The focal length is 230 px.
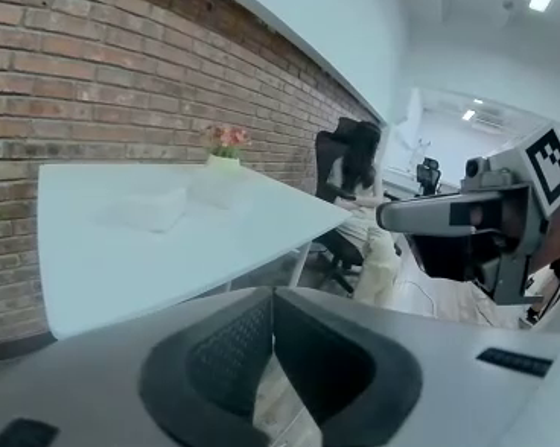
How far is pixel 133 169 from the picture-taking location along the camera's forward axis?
0.64m

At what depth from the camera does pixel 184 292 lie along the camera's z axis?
287 mm

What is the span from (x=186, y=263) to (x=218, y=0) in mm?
943

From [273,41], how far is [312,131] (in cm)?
74.6

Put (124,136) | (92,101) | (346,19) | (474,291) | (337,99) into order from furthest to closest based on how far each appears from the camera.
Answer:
(474,291) > (337,99) > (346,19) > (124,136) > (92,101)

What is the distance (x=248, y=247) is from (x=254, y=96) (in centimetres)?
86.7

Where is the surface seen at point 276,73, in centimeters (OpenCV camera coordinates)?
(-1.6, -77.3, 102.8)

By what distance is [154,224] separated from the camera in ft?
1.20

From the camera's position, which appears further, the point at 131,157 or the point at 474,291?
the point at 474,291

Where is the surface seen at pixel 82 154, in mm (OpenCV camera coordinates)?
(-597, -184, 540)

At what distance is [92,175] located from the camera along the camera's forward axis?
50.8cm

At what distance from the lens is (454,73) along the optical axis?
2283 mm

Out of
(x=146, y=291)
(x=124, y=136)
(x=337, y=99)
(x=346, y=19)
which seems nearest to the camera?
(x=146, y=291)

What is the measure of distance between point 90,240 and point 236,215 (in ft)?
1.02

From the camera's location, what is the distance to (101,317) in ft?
0.68

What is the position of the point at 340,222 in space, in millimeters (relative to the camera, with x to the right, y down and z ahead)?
(177, 1, 672)

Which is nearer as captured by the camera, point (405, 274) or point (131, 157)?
point (131, 157)

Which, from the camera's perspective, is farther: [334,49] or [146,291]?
[334,49]

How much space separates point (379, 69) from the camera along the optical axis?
6.175 feet

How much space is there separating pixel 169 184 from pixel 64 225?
0.33 metres

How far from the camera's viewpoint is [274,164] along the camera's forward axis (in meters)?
1.36

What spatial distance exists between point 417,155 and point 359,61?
3586mm

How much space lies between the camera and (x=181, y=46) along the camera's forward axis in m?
0.61
